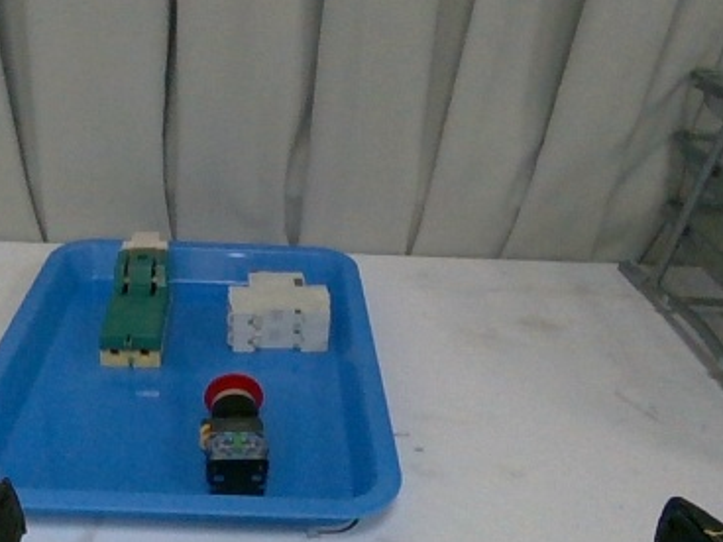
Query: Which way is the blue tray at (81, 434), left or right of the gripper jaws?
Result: left
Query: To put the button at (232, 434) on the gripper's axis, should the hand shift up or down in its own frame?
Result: down
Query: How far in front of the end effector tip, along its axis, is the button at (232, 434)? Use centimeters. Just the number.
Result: 29.1
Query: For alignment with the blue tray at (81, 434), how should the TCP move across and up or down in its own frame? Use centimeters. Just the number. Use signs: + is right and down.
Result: [-12.0, 24.5]
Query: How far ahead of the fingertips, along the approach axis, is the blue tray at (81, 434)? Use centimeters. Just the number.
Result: 32.6
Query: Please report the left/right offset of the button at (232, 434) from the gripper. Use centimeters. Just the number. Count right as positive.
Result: -2.1
